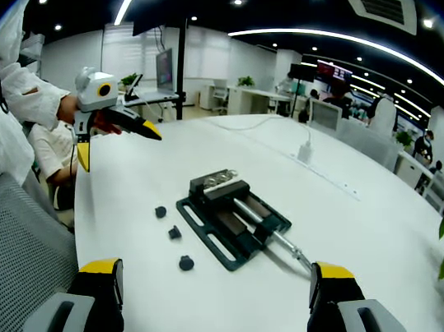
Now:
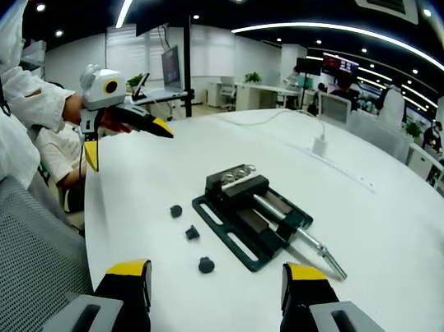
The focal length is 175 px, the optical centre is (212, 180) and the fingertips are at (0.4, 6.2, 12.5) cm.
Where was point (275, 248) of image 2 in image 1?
[252, 250]
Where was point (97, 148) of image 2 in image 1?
[89, 149]
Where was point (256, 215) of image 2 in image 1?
[235, 218]
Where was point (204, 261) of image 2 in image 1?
[184, 260]
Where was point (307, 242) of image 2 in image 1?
[283, 245]
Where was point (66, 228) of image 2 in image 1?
[57, 224]
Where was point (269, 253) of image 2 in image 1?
[246, 254]
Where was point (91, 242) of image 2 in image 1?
[80, 239]
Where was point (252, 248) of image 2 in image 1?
[230, 249]
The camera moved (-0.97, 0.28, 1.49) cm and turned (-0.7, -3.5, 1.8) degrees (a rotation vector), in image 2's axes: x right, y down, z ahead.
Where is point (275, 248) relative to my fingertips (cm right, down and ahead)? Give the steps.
Same point in image 1: (252, 250)
Lens distortion: too large to triangulate
Depth ~ 18.4 cm
Right of the camera ~ 7.4 cm
Down from the camera ~ 7.9 cm
Offset = (right, down, depth) - fingertips = (7.4, 7.9, 18.4) - (0.4, 6.2, 12.5) = (7.0, 1.7, 5.9) cm
Would the fingertips close on that exact spot? no
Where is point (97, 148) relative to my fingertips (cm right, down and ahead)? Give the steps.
Same point in image 1: (89, 149)
Lens distortion: too large to triangulate
Depth ~ 20.8 cm
Right of the camera ~ -16.3 cm
Down from the camera ~ -4.6 cm
Offset = (right, down, depth) - fingertips = (-16.3, -4.6, 20.8) - (0.4, 6.2, 12.5) = (-16.7, -10.8, 8.3) cm
Would the fingertips close on that exact spot? no
